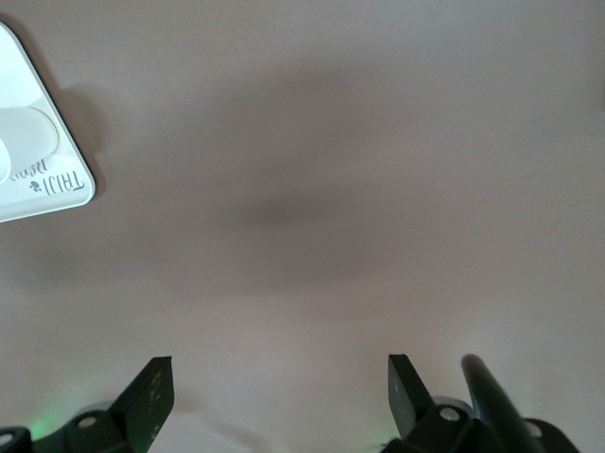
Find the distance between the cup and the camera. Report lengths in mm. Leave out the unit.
403
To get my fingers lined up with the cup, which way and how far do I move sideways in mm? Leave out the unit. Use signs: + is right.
-294
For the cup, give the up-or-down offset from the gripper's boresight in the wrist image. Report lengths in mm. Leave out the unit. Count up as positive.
135
